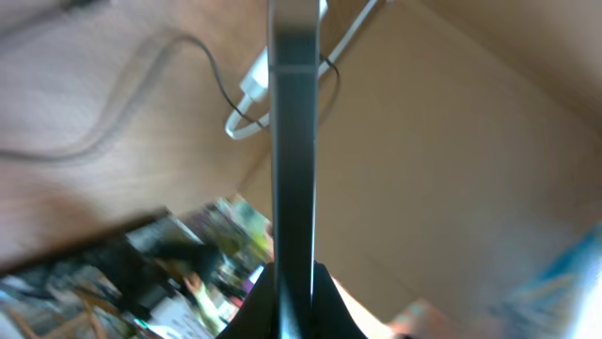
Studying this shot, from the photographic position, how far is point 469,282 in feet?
2.800

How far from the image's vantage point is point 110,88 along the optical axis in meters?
0.320

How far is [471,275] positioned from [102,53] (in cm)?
96.4

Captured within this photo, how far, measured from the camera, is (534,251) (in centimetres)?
81.2

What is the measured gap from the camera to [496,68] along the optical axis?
78.6 centimetres

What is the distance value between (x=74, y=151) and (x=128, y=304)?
274 millimetres

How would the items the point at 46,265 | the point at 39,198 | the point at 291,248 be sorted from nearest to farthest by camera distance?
the point at 291,248
the point at 39,198
the point at 46,265

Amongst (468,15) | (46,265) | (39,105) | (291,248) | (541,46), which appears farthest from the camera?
(468,15)

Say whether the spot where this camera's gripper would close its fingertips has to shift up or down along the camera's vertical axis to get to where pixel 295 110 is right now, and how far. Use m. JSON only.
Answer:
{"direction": "up", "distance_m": 0.044}

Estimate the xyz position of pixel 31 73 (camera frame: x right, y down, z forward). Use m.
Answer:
(-0.222, -0.080, 0.249)

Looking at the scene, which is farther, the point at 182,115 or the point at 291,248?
the point at 182,115

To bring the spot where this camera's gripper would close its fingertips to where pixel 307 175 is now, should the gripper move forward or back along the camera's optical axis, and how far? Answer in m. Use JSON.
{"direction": "back", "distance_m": 0.037}

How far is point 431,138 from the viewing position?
83.8cm

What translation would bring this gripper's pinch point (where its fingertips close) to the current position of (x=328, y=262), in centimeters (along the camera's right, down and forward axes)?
(8.5, 24.8, 84.2)

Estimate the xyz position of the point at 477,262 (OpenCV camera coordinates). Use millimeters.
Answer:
(491, 255, 844)

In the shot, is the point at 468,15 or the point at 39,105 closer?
the point at 39,105

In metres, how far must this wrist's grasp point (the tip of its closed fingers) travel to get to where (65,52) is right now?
0.290

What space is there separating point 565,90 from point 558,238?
14.97 inches

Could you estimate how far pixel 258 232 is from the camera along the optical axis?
95.39 inches

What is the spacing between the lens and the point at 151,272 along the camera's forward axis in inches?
20.08

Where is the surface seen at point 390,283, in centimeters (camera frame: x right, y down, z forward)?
(26.4, 33.5, 89.9)

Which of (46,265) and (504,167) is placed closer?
(46,265)

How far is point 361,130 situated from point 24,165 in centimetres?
73.7

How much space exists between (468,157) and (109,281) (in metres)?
0.865

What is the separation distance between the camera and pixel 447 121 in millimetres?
825

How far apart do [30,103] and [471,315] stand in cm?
105.2

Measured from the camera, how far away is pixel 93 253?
1.595ft
